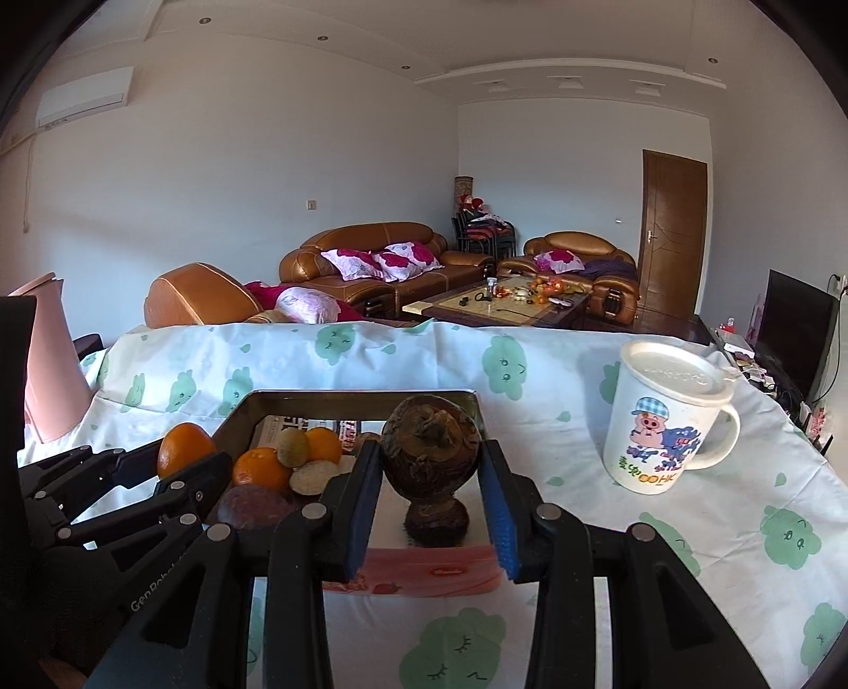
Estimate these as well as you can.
- From the viewpoint of someone facing the lens, which side is the orange near 186,443 on when compared to the white mug near 669,400, right or left?
- Right
- With only leftward moves allowed in the camera's view, which of the white mug near 669,400 or the orange near 186,443 should be moved to close the gap between them?
- The white mug
- If the brown taro-like root near 431,441 were knocked directly away from the dark brown fruit near 245,508, would it slide toward the right or left edge of the picture?
- Right
- From the camera's view, a person staring at the brown taro-like root near 431,441 hears 'look at the dark brown fruit near 245,508'. Which way do they turn, left or right?
- Left
